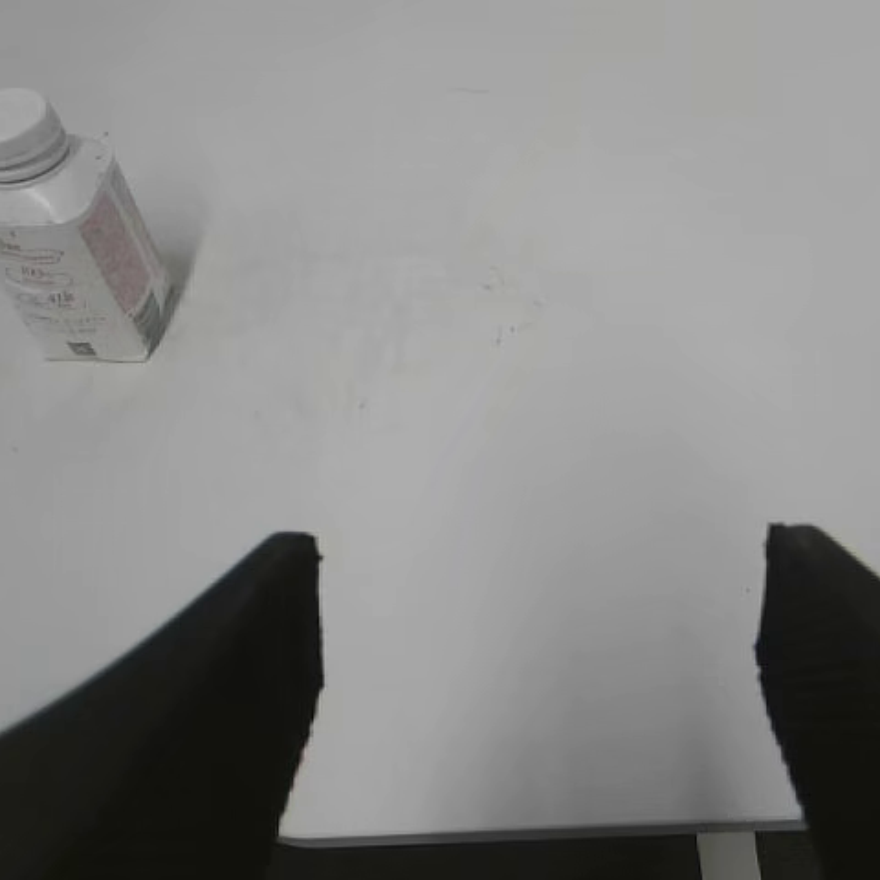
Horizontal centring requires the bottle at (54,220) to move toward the right.
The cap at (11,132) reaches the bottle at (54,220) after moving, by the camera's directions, 0.3 inches right, 1.2 inches down and 0.7 inches forward.
